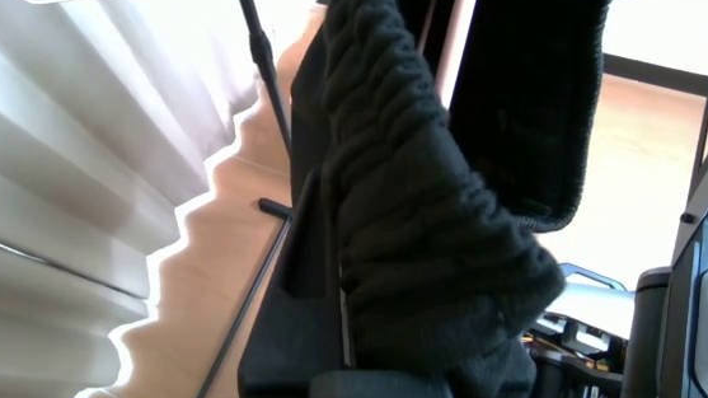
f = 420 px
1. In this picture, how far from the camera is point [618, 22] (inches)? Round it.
58
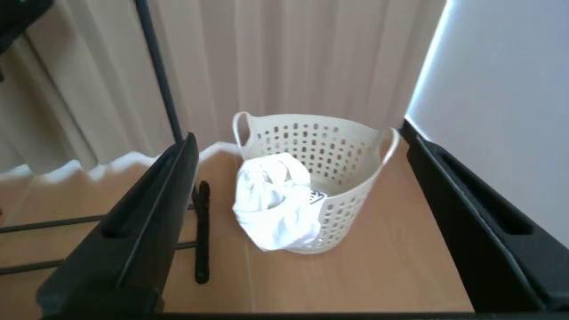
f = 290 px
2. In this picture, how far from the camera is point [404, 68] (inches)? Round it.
49
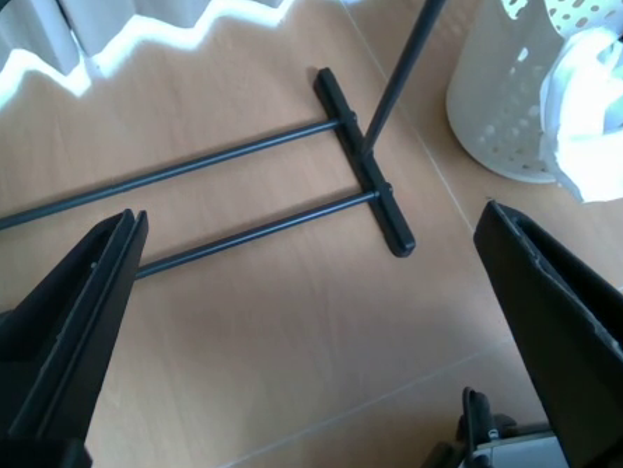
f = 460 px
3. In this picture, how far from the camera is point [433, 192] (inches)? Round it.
36
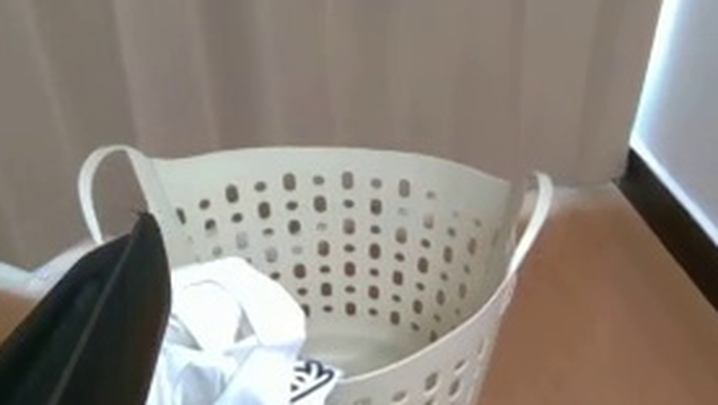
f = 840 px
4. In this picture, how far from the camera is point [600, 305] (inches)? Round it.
50
